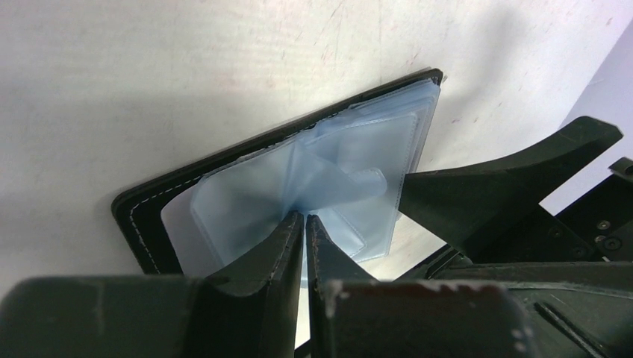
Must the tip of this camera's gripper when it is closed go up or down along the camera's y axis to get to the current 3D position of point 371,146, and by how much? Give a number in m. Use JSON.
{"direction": "up", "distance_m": 0.034}

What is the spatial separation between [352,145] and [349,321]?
4.65 inches

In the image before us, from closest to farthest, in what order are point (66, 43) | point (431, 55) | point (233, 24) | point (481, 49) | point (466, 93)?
point (66, 43), point (233, 24), point (431, 55), point (481, 49), point (466, 93)

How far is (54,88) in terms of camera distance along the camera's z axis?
2.65 inches

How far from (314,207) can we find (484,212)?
9.6 centimetres

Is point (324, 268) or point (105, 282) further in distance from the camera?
point (324, 268)

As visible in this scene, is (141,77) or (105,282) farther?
(141,77)

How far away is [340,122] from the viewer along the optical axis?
13.6cm

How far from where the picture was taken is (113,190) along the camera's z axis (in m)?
0.09

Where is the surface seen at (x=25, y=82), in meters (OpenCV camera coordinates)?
(-0.058, -0.020, 0.064)

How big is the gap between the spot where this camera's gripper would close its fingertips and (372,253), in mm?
67

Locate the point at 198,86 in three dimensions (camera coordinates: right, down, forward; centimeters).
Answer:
(-3.2, -2.7, 8.9)

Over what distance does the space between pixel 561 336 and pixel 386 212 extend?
0.297 feet

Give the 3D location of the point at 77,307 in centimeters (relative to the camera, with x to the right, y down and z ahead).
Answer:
(-2.3, 1.2, 3.1)

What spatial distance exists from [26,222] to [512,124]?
40.3 centimetres

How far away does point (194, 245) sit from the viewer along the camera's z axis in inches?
4.65

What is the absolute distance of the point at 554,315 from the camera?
0.340 ft

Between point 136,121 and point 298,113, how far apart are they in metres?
0.06

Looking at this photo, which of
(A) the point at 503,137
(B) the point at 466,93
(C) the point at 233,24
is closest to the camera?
(C) the point at 233,24

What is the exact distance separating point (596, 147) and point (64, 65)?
217mm

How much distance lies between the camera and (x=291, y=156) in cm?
12.8

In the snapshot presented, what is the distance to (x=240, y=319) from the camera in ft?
0.16

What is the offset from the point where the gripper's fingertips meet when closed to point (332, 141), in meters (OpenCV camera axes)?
(0.013, -0.035, -0.012)

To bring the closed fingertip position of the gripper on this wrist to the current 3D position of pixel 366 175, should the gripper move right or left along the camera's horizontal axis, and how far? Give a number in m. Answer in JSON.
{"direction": "right", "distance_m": 0.030}

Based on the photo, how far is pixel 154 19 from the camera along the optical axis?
73 mm

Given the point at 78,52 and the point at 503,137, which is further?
the point at 503,137

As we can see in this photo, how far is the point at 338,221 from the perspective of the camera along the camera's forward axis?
0.533 feet
